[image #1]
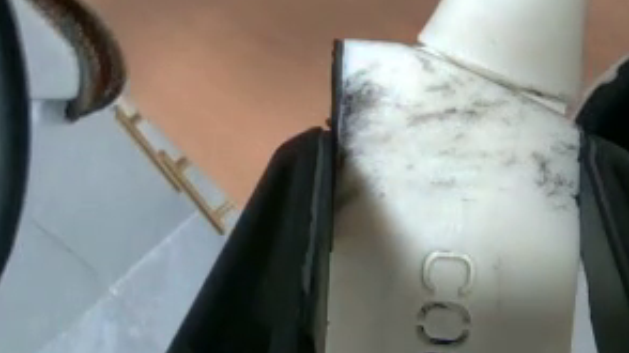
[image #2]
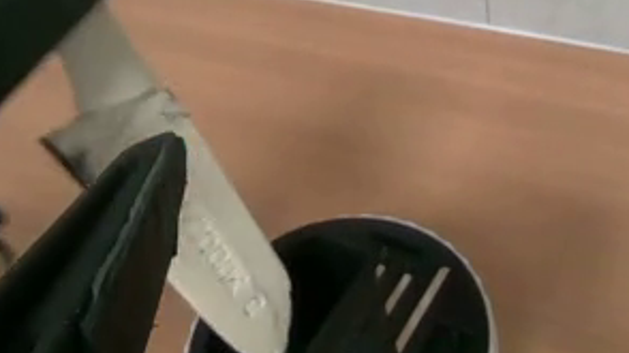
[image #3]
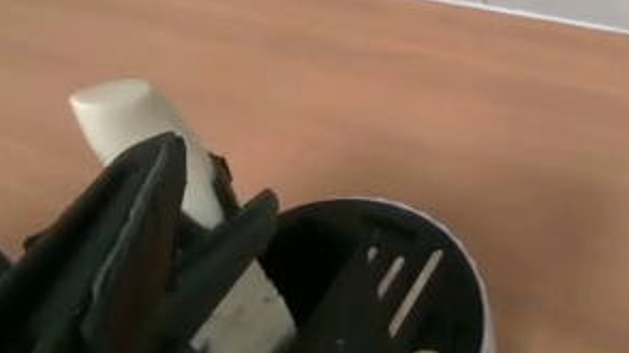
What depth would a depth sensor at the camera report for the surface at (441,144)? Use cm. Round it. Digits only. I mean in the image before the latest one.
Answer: 68
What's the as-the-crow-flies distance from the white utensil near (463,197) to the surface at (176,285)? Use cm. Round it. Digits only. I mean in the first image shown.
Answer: 151
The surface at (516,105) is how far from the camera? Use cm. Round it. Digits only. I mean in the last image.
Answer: 67
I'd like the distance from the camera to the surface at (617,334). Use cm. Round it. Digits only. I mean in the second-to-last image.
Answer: 50
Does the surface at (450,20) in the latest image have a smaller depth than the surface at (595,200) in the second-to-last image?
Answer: no
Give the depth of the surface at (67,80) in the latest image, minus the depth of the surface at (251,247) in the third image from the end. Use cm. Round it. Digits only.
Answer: 76
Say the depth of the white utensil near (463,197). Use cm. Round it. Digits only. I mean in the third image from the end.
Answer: 12
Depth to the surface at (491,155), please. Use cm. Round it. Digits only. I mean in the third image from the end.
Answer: 12
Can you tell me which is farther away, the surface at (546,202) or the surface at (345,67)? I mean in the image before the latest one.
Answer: surface at (345,67)
